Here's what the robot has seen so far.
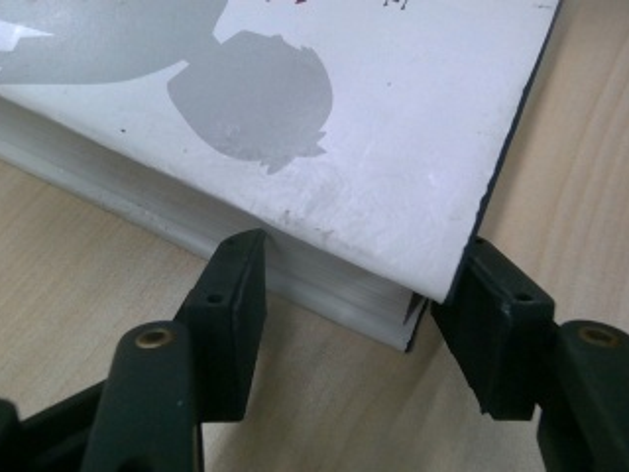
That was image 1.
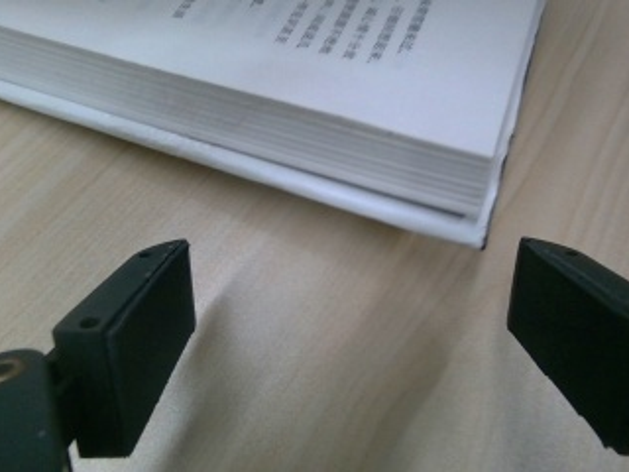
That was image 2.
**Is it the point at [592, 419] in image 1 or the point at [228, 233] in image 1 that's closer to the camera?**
The point at [592, 419] in image 1

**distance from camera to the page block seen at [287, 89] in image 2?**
10.1 cm

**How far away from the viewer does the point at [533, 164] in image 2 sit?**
14.3 cm

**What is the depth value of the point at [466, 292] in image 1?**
8.0 cm

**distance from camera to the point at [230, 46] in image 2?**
10.9 cm

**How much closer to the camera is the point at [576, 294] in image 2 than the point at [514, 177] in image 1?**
5.6 cm

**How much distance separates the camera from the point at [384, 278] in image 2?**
12.4 cm

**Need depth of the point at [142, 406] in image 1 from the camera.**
5.1 cm

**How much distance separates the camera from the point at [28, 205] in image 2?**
12.5 cm

